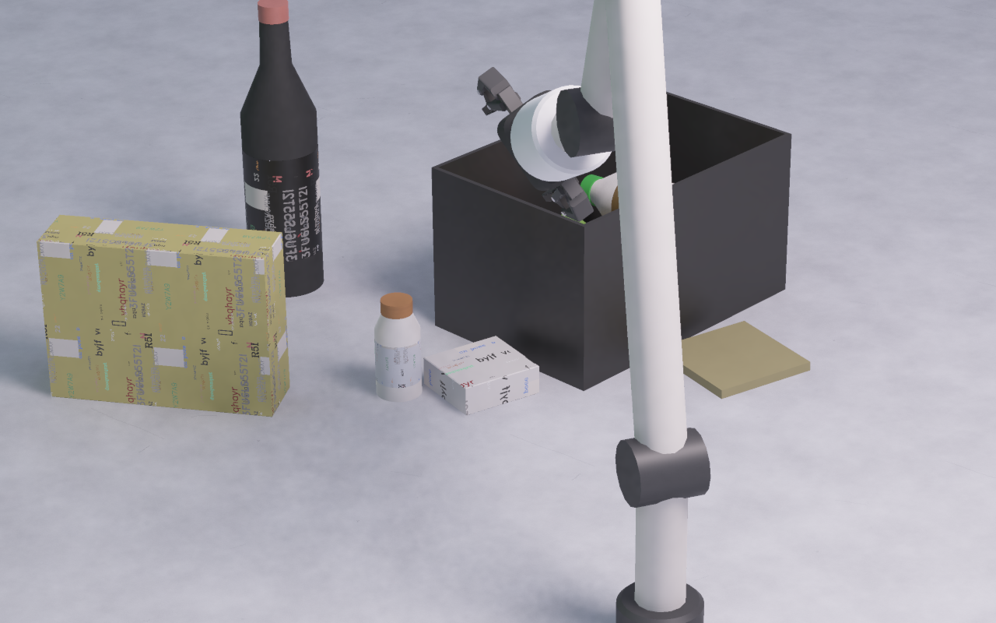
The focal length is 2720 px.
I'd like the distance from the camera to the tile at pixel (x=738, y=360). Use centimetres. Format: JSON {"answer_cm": 259}
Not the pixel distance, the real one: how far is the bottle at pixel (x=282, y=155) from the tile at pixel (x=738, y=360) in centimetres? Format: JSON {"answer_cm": 49}
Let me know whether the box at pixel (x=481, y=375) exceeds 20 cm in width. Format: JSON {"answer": false}
